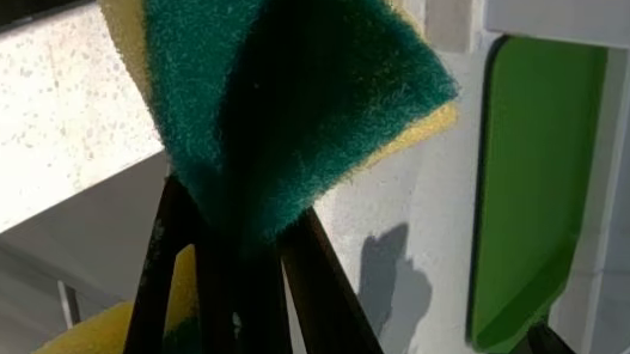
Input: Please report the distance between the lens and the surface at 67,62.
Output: 39.3cm.
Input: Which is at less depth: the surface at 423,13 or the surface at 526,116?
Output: The surface at 423,13 is the nearer one.
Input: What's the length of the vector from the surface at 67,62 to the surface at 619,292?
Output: It's about 95.3cm.
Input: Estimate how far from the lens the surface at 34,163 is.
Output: The surface at 34,163 sits about 38.8cm away.
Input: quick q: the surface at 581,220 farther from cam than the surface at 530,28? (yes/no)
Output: yes
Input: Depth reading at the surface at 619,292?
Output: About 115.1cm.
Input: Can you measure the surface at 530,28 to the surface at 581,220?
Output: Just about 51.6cm.
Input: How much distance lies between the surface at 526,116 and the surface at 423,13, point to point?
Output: Roughly 24.6cm in a straight line.
